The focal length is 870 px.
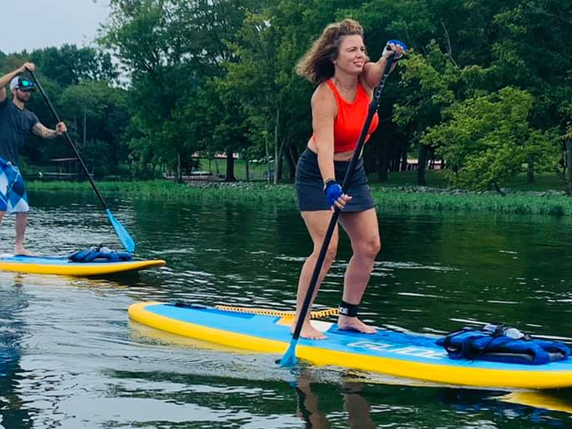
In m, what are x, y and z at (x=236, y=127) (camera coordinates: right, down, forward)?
(-3.32, -5.87, 58.95)

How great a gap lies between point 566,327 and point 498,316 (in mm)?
949

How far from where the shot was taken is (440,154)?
4419 cm

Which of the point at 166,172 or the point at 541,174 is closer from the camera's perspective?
the point at 541,174

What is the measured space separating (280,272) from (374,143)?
43.4m

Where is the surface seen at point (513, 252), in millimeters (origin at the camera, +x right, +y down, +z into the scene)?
(4256, 710, 16537)

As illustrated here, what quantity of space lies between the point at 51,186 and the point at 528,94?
28.7 m

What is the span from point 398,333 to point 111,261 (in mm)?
5875

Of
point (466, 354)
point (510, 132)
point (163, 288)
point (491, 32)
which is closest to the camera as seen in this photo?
point (466, 354)

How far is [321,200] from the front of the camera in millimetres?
7069

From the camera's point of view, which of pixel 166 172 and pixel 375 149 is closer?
pixel 375 149

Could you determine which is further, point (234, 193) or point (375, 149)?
point (375, 149)

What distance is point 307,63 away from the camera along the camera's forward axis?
7.04m

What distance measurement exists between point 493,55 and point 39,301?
40830mm

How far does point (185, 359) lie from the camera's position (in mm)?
6915

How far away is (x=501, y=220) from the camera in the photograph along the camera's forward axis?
27.0 m

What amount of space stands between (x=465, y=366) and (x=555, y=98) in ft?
127

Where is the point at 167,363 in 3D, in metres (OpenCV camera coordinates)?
(-0.92, 1.15, 6.74)

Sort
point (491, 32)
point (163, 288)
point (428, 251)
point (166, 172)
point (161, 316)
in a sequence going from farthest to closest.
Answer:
point (166, 172)
point (491, 32)
point (428, 251)
point (163, 288)
point (161, 316)

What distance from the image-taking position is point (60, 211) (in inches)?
1149

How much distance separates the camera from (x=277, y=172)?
173ft

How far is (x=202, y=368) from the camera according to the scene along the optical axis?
6601 mm

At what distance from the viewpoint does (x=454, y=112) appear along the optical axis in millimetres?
42209
